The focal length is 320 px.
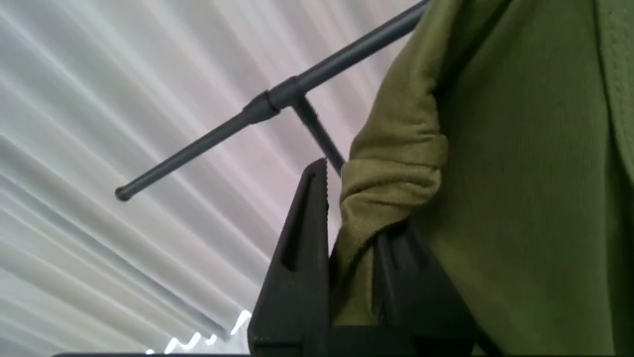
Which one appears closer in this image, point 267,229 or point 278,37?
point 278,37

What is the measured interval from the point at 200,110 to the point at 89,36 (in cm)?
36.8

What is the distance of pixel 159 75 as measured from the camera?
1013 mm

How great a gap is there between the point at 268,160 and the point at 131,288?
1.002 m

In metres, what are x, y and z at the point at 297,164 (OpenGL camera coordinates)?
(-0.065, 0.060, -1.229)

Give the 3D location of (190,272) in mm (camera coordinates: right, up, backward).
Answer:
(-591, -439, -1530)

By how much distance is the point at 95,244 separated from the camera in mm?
1390

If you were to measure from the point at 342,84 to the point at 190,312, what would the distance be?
1.353 m

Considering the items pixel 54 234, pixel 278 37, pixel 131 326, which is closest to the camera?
pixel 278 37

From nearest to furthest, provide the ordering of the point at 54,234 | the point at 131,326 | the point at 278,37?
the point at 278,37, the point at 54,234, the point at 131,326

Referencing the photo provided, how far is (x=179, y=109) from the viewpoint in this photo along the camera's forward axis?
3.545 ft

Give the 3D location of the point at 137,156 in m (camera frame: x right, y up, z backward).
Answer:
(-0.650, 0.087, -1.172)

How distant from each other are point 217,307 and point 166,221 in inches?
24.51

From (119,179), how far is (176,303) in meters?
0.720

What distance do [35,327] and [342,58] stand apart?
217.3 cm

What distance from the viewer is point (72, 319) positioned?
1.676m

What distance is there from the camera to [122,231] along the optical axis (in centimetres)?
136.5

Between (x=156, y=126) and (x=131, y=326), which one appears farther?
(x=131, y=326)

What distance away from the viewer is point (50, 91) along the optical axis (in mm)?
1025

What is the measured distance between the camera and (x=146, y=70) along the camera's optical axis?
100.2 centimetres

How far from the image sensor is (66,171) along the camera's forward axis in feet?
3.909

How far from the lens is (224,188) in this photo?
129.0 cm

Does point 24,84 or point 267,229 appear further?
point 267,229
